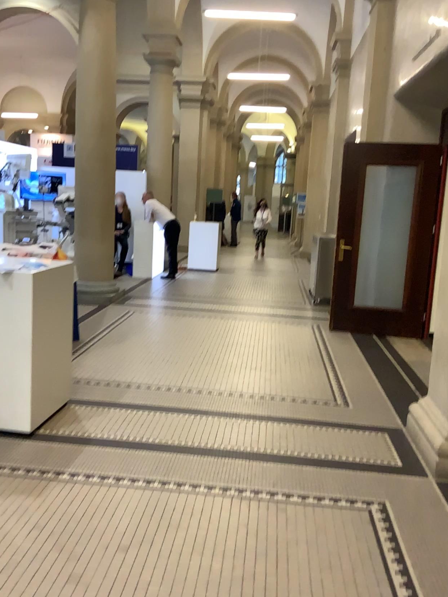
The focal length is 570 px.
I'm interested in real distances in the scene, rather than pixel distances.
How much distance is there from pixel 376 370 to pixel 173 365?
1.73 meters

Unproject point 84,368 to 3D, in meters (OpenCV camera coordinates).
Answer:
(-1.15, 0.58, 4.76)

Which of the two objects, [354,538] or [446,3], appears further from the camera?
[446,3]

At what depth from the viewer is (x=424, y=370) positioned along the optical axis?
4729mm

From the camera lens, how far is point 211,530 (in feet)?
8.48

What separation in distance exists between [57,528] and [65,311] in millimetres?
1655

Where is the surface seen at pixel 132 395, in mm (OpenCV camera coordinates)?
(-664, 706, 4210)

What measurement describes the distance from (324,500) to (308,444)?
649 mm

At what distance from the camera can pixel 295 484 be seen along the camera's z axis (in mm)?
3044

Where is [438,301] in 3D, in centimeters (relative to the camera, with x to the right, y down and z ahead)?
(137, 1, 367)

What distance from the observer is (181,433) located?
360cm

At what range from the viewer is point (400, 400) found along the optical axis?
4193mm

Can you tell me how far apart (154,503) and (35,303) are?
1.40 m

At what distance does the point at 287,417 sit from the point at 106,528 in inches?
65.4

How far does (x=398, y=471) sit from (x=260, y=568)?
1.23 metres

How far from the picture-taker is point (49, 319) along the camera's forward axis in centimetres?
365

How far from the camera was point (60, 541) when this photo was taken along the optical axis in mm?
2447

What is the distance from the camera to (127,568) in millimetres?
2305

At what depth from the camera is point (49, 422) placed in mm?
3668
